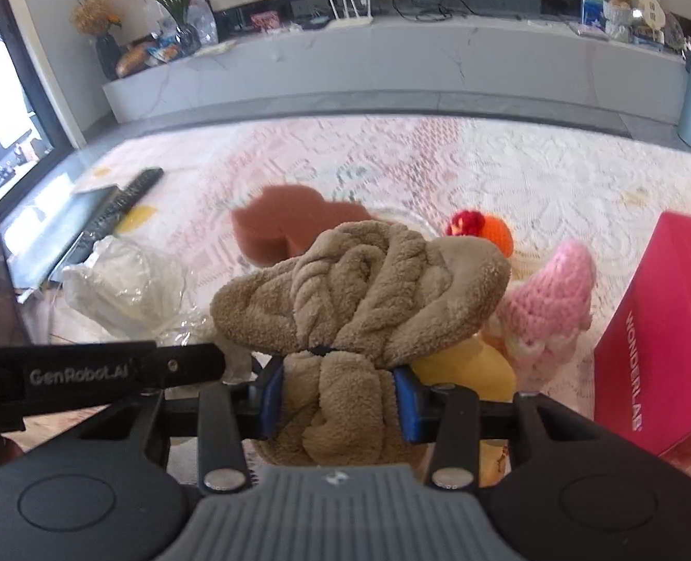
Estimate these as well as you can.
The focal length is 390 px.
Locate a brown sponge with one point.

(289,227)

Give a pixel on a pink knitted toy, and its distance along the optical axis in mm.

(553,305), 160 millimetres

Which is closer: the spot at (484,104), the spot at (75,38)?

The spot at (484,104)

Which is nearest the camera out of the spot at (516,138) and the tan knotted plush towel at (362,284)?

The tan knotted plush towel at (362,284)

